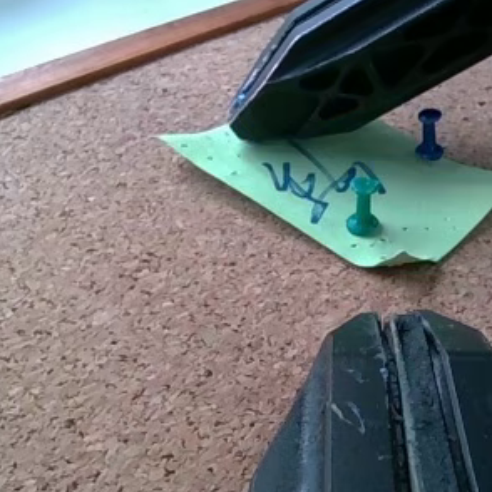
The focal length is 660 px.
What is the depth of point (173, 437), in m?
0.108
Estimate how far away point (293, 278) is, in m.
0.139
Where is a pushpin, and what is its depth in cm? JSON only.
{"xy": [362, 223], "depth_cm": 15.0}
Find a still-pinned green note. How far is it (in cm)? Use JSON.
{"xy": [429, 205], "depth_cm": 16.0}
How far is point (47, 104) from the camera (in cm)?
19.4
